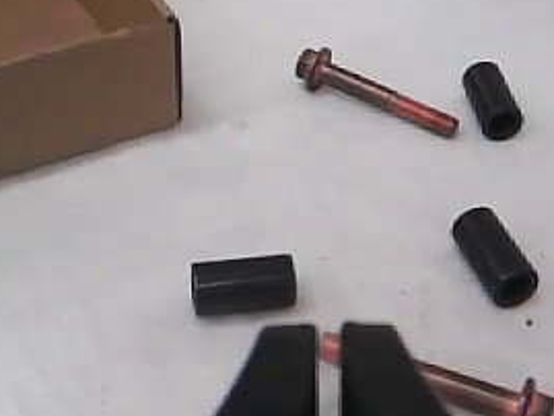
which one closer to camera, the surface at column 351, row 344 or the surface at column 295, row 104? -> The surface at column 351, row 344 is nearer the lens.
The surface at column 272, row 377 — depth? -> About 10.2 cm from the camera.
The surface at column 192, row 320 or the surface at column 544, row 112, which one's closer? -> The surface at column 192, row 320, by the look of it.
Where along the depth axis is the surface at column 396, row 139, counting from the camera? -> The depth is 41.0 cm.
